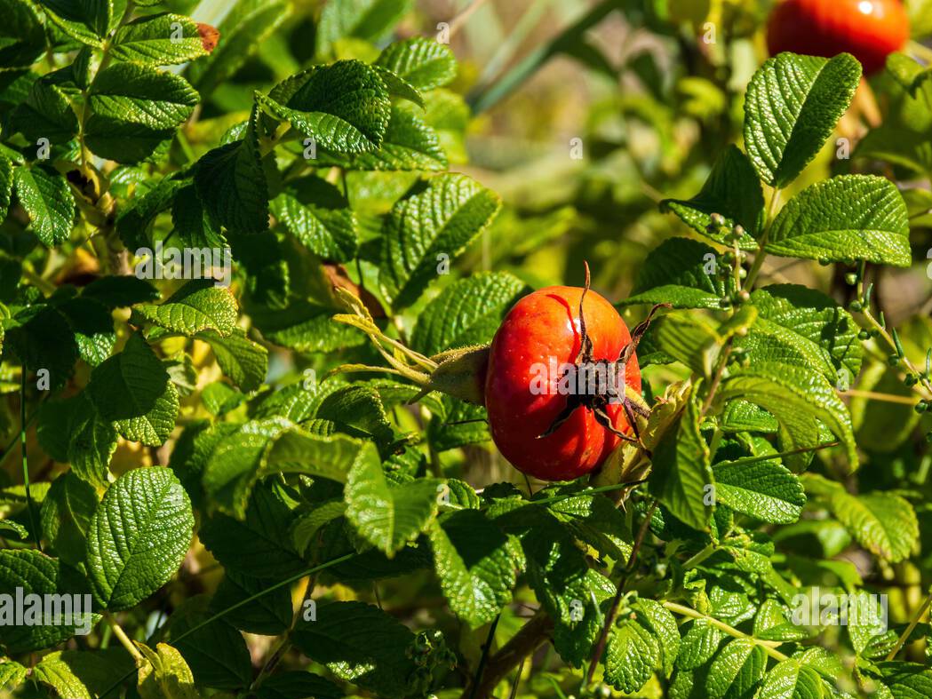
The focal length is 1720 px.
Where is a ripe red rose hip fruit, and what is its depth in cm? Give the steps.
Pixel: (561, 382)
Endpoints: (550, 479), (573, 288)
Apparent span = √((573 − 550)² + (479 − 288)²) = 192 px
True span ≈ 2.6 cm
Distance from the camera = focal length × true span / apparent span = 1720 × 2.6 / 192 = 23.3 cm
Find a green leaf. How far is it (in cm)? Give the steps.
Pixel: (844, 223)
Endpoints: (770, 225), (907, 220)
Apparent span = √((907 − 770)² + (225 − 220)²) = 137 px
True span ≈ 2.0 cm
Distance from the camera = focal length × true span / apparent span = 1720 × 2.0 / 137 = 25.1 cm
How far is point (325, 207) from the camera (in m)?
0.285
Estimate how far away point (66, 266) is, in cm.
31.3
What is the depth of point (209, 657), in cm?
25.5
